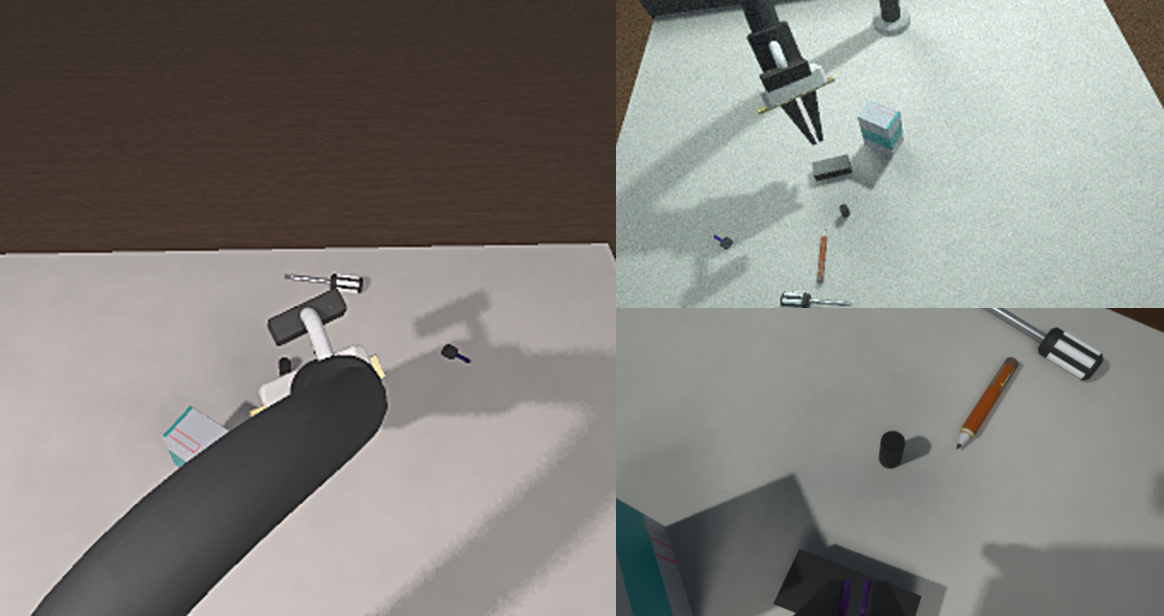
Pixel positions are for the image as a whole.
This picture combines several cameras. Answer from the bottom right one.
> Alignment to the marker located at (987, 400), two components please: lateral and vertical. (in mm)
80 mm right, 58 mm up
> To point the jaws dead-on at the screwdriver located at (1053, 343), how much should they move horizontally and vertically in the end effector's frame (mm)?
135 mm right, 100 mm up
> From the fingertips, how far forward (along the gripper axis) is the screwdriver located at (1053, 343) (mm)?
180 mm
> Tool tip moves 90 mm along its heading. Still short of the marker located at (987, 400) afterwards? (Y/N)
Y
